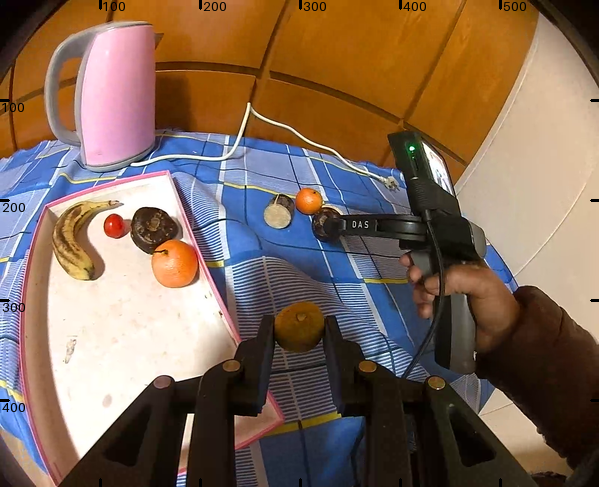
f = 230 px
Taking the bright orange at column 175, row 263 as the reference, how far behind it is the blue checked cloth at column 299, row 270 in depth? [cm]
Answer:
By about 6.4 centimetres.
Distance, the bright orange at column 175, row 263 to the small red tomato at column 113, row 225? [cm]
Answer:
It's about 10.0 centimetres.
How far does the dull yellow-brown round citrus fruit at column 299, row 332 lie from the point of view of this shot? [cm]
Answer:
10.8 centimetres from the camera.
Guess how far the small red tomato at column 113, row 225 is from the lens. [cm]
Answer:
17.6 centimetres from the camera.
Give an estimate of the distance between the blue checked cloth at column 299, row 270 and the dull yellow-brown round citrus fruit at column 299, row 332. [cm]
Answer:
My estimate is 11.9 centimetres.
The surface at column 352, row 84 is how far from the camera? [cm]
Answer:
It's 39.5 centimetres away.
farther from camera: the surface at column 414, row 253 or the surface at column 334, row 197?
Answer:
The surface at column 334, row 197, I'd say.
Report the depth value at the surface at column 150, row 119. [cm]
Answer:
25.7 centimetres from the camera.
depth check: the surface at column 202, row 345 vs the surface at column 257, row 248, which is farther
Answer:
The surface at column 257, row 248 is the farther one.
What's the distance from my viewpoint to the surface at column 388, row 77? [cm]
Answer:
The depth is 38.1 centimetres.
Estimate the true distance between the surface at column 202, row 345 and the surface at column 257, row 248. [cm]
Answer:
My estimate is 9.8 centimetres.
